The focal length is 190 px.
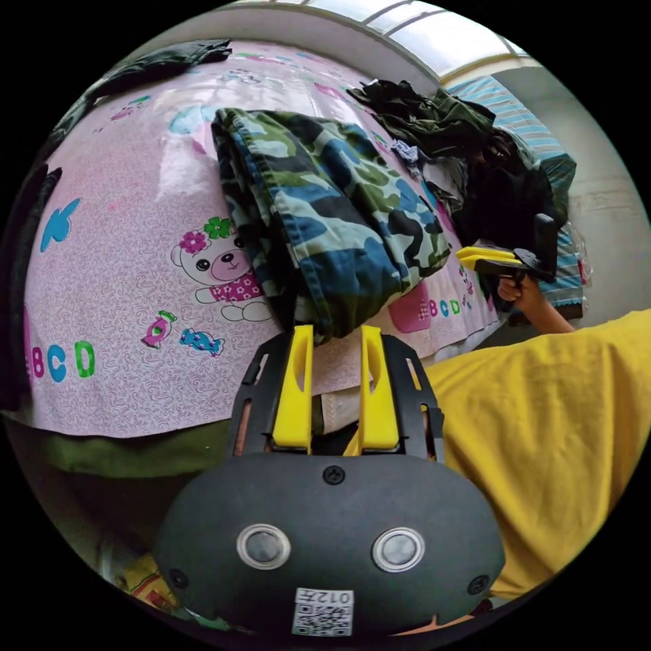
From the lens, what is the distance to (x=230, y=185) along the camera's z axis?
21.7cm

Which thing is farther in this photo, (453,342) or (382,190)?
(453,342)

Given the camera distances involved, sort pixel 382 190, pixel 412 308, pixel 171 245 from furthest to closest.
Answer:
pixel 412 308
pixel 382 190
pixel 171 245

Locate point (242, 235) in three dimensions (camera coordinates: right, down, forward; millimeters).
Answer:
(-115, -128, 221)

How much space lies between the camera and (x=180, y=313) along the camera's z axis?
189 millimetres

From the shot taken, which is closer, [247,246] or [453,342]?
[247,246]

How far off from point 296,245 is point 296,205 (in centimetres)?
5.3

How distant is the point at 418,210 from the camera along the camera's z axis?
296 millimetres

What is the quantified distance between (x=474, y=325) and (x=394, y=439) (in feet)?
2.621

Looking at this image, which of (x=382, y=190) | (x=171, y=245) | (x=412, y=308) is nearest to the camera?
(x=171, y=245)

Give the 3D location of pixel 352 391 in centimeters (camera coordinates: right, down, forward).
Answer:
(4.0, 9.8, 29.9)

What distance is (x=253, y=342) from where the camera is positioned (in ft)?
0.767

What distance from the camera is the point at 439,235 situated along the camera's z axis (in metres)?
0.314

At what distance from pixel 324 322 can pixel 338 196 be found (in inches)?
6.85

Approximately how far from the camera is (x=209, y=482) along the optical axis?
4.1cm

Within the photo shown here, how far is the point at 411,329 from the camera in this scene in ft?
1.265

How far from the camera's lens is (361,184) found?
0.240 metres

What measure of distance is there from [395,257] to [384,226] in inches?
2.00

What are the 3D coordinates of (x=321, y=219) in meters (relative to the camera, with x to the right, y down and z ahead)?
(-0.008, -0.129, 0.197)

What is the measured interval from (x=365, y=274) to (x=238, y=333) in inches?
6.89

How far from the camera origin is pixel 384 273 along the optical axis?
0.796 ft

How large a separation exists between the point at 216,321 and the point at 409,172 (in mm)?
787

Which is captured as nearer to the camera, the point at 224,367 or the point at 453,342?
the point at 224,367
